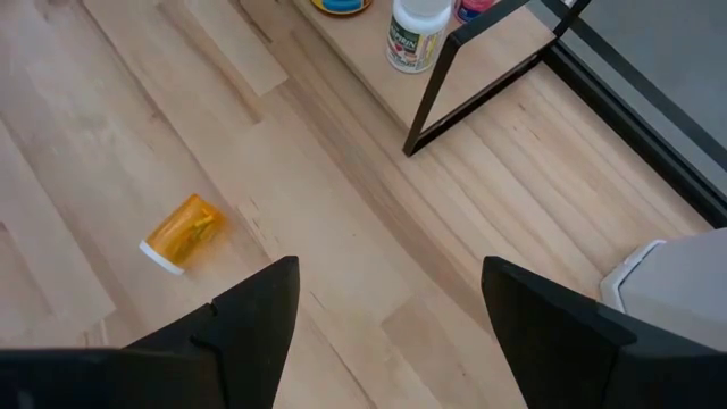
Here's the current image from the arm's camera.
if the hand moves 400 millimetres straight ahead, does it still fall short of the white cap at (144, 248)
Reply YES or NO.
NO.
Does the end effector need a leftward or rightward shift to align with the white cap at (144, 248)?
Should be left.
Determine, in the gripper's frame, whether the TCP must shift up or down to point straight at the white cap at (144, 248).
In the tool frame, the vertical direction toward the white cap at (144, 248) is down.
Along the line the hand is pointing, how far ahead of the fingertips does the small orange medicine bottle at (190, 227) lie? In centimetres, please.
About 21.2 centimetres along the axis.
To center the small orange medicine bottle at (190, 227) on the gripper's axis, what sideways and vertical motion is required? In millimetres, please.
It's 166 millimetres to the left and 80 millimetres down in the gripper's frame.
